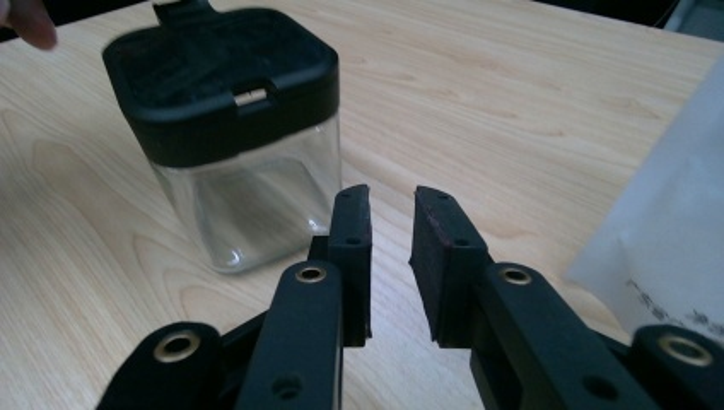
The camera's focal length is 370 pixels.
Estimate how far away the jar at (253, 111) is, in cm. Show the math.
Actual size ≈ 7.4 cm
Endpoints: (150, 166), (338, 68)
Size in pixels = √((338 − 150)² + (166 − 68)²) = 212 px
Distance from the camera = focal length × actual size ÷ size in pixels = 370 × 7.4 ÷ 212 = 12.9 cm
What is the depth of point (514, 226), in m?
0.19
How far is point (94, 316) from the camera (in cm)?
15.6
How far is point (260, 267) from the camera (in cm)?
17.3
